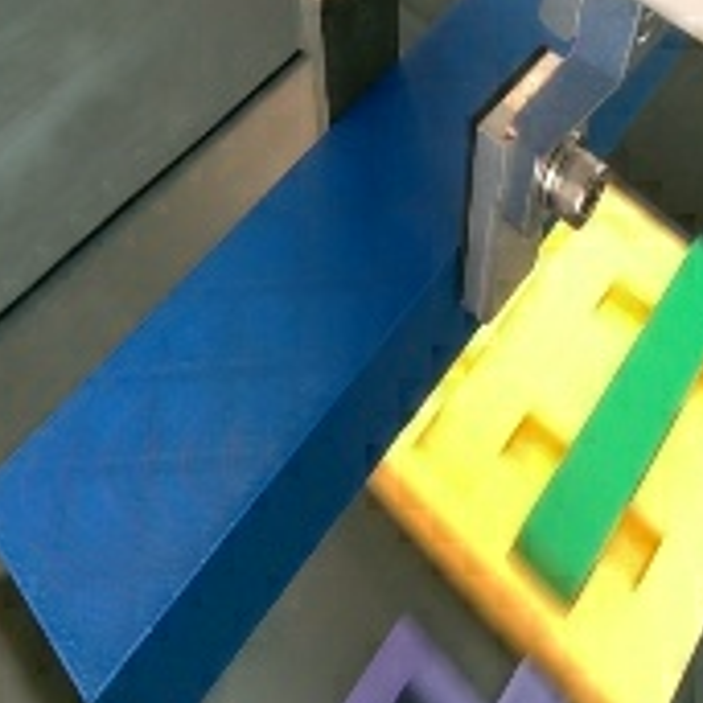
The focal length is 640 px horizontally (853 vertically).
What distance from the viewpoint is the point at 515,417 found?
39.2 cm

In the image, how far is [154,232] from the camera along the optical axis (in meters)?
0.516

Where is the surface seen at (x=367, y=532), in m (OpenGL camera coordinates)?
(0.011, -0.088, -0.415)

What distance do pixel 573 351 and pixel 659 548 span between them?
10.5cm

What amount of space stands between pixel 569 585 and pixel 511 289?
234mm

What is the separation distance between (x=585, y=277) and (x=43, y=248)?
1.305ft

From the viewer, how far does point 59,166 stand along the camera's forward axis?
19.60 inches

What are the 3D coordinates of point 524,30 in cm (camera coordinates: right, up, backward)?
(4.0, 5.6, -14.6)

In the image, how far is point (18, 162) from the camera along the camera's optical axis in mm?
484

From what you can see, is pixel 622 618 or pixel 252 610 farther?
pixel 622 618

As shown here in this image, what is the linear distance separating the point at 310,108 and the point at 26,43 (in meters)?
0.221

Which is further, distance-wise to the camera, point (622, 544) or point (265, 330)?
point (622, 544)

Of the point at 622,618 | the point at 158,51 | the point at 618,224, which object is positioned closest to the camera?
the point at 622,618

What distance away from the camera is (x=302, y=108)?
567 millimetres

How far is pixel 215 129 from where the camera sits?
55.9cm

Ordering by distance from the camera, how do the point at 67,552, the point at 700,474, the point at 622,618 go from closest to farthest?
the point at 67,552
the point at 622,618
the point at 700,474

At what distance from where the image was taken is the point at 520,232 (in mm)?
115

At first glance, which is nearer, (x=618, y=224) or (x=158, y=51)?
(x=618, y=224)

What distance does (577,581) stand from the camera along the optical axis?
1.052 ft

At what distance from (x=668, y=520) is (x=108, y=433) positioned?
13.16 inches

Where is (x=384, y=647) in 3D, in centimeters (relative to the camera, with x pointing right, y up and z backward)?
(1.9, -12.4, -35.8)

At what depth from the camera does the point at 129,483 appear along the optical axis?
4.26 inches
